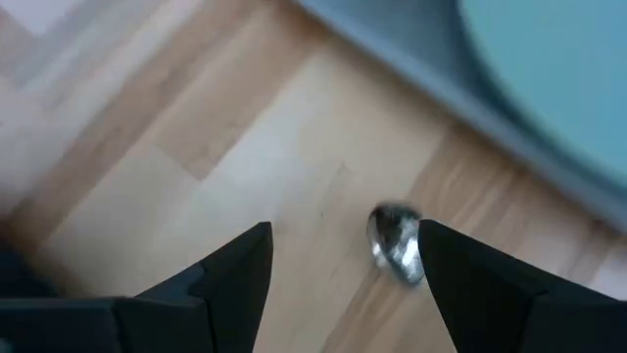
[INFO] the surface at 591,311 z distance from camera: 1.8in
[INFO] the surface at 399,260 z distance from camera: 6.3in
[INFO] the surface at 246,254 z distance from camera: 3.1in
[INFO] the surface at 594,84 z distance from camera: 6.9in
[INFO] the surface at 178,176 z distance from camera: 6.8in
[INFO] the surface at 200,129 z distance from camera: 7.0in
